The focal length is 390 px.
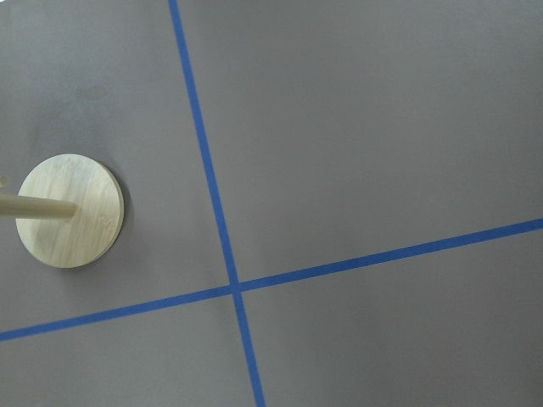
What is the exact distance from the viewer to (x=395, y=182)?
40.1cm

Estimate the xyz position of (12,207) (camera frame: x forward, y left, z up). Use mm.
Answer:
(346, 228, -1)

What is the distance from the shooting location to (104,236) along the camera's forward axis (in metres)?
0.428

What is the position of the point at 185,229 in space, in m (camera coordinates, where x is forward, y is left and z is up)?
(0.428, 0.094, -0.026)

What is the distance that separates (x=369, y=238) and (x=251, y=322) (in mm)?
151

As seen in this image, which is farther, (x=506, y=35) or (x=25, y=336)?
(x=25, y=336)

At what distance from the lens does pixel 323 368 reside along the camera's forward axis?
403 millimetres

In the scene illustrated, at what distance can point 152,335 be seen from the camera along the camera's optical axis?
1.404 ft

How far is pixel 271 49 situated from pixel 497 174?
0.865ft

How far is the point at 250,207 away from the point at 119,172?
0.507 ft

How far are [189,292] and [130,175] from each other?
14.5 cm

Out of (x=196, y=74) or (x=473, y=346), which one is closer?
(x=473, y=346)

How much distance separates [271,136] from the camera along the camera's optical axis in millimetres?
420

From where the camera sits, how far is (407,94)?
403 mm

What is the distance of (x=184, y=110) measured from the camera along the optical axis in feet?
1.424

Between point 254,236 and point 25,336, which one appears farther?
point 25,336

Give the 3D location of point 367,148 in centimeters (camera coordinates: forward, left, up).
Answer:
(40.6, -9.9, 5.9)

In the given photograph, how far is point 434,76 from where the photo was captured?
1.314ft

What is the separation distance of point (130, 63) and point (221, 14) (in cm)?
11.6

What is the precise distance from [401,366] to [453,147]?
0.225 metres

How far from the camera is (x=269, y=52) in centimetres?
42.5
